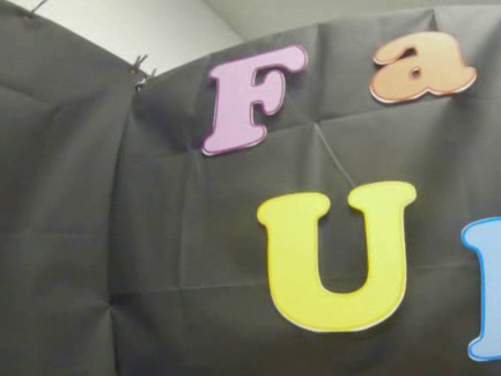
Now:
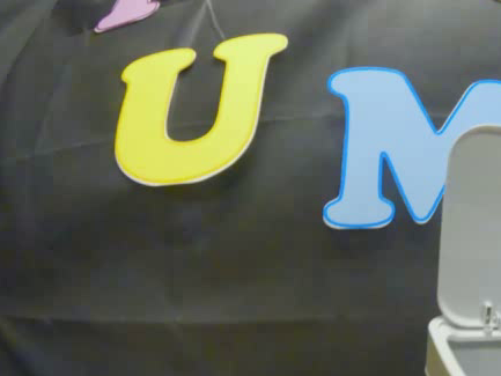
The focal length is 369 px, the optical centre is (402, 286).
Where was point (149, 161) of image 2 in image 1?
[311, 311]
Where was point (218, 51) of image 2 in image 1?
[352, 200]
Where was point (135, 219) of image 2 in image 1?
[296, 353]
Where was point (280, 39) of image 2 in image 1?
[408, 189]
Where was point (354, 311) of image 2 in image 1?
out of view
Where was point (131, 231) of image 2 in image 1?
[297, 362]
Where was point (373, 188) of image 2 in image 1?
out of view
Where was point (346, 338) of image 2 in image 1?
out of view
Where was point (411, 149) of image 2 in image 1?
out of view
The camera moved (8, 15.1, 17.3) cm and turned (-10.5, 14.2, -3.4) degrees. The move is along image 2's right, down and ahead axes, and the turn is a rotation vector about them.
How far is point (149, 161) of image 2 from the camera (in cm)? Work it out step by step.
Same point in image 1: (311, 311)
Lens distortion: too large to triangulate
Depth by eye ≈ 54.0 cm
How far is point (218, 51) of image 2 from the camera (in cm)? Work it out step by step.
Same point in image 1: (352, 200)
Lens distortion: too large to triangulate
Depth by eye ≈ 52.7 cm
